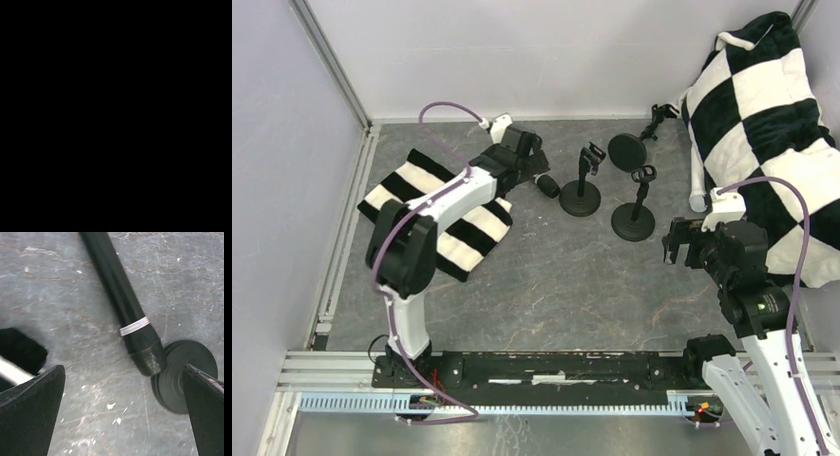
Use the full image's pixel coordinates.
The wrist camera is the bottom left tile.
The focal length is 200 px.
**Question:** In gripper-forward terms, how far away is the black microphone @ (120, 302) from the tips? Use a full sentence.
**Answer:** The forward distance from the fingertips along the approach axis to the black microphone @ (120, 302) is 11.1 cm.

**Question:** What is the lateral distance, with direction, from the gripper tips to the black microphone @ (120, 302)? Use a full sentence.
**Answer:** Lining my fingers up with the black microphone @ (120, 302) takes a sideways move of 0.3 cm to the left.

